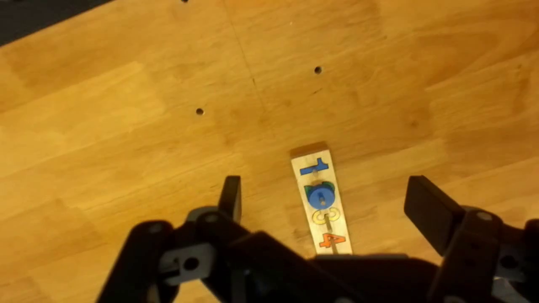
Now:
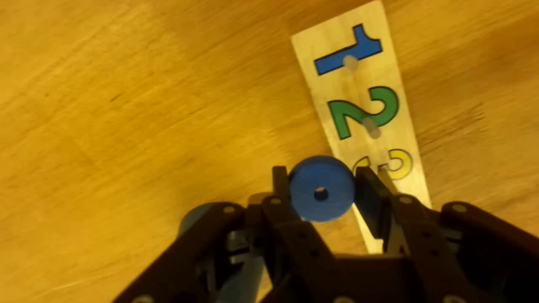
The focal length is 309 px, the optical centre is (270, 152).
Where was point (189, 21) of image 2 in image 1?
[248, 149]
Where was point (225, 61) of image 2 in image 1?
[260, 165]
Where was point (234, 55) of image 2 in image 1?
[265, 163]
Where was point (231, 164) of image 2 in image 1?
[254, 208]
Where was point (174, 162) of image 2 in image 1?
hidden
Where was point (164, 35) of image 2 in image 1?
[235, 153]
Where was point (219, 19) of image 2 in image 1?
[261, 149]
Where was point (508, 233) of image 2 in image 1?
on the gripper
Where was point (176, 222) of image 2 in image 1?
hidden
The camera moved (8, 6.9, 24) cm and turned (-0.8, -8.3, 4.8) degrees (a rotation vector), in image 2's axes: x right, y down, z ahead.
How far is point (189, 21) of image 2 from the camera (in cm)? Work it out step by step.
Same point in image 1: (248, 149)
Lens distortion: small
With the camera's turn undone = (248, 149) rotated by (0.8, 8.3, -4.8) degrees = (292, 145)
Disparity in y = 145 - 21 = 124 px
Pixels from centre = 145 - 152 = -7 px
Depth = (focal length · move down - pixels from centre · move ahead) / disparity = (309 · 6.9 - (-7) · 24) / 124 = (2132.1 - (-168)) / 124 = 2300.1 / 124 = 18.5 cm
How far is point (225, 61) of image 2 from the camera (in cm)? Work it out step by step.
Same point in image 1: (260, 165)
Lens distortion: small
With the camera's turn undone = (260, 165) rotated by (0.8, 8.3, -4.8) degrees = (306, 160)
Disparity in y = 160 - 61 = 99 px
Pixels from centre = 160 - 152 = 8 px
Depth = (focal length · move down - pixels from centre · move ahead) / disparity = (309 · 6.9 - 8 · 24) / 99 = (2132.1 - 192) / 99 = 1940.1 / 99 = 19.6 cm
